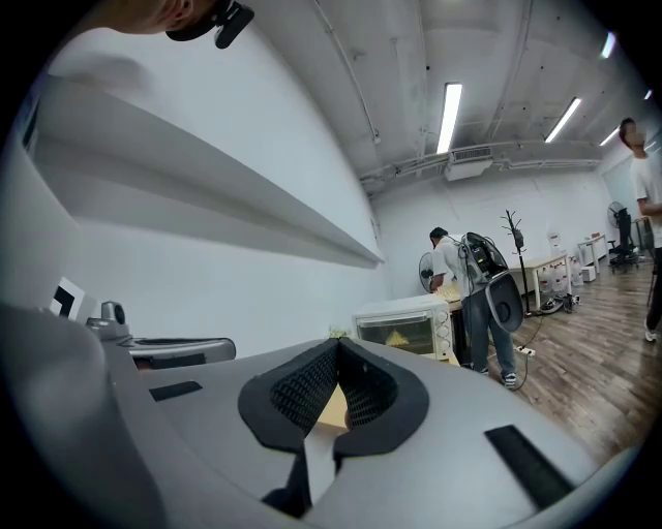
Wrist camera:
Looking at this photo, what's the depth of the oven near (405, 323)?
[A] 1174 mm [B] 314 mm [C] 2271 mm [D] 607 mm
D
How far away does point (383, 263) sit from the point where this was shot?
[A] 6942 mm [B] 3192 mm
B
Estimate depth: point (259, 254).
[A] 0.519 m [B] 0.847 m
A
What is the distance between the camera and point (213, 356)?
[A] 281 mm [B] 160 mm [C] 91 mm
C
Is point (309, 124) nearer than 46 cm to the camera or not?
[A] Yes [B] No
B
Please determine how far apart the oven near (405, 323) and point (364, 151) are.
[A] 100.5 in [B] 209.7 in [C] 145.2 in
A
